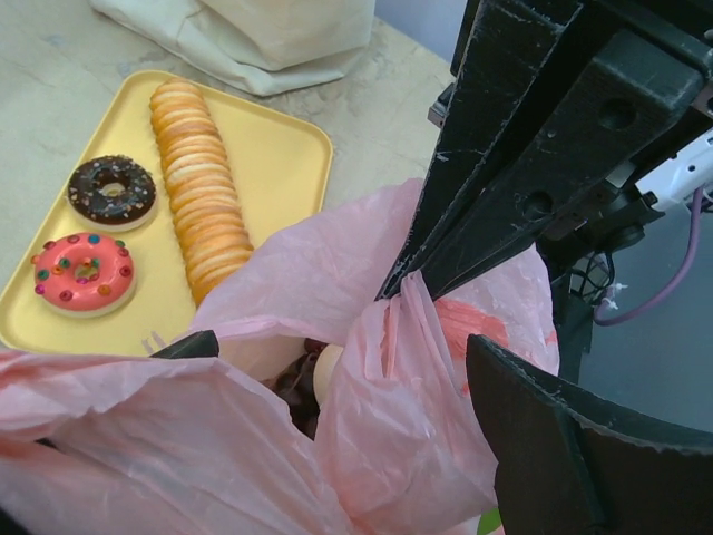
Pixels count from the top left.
sideways move needed to align with the pink bag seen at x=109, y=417? (Unit: centimetres)
=> left: 4.2
